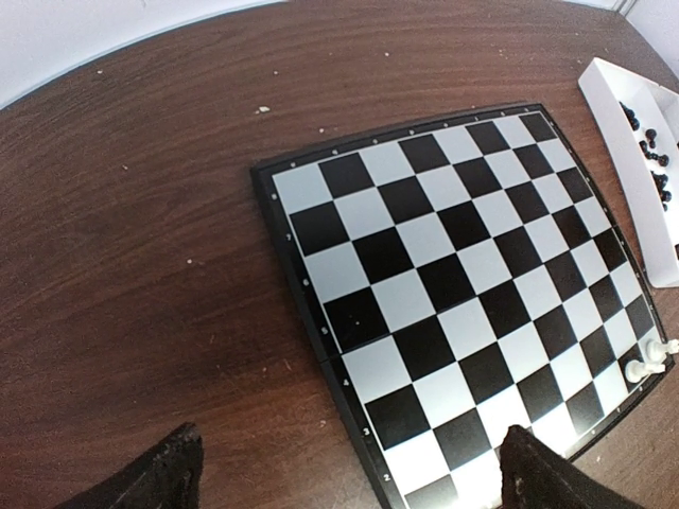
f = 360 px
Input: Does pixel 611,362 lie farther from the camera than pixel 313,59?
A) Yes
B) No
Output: B
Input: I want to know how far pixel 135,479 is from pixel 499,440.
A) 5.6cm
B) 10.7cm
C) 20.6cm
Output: C
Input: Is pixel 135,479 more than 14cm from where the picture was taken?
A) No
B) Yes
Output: A
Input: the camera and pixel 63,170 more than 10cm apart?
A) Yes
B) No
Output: A
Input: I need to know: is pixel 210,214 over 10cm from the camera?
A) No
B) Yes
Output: B
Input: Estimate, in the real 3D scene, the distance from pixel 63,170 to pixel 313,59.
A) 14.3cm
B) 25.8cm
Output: B
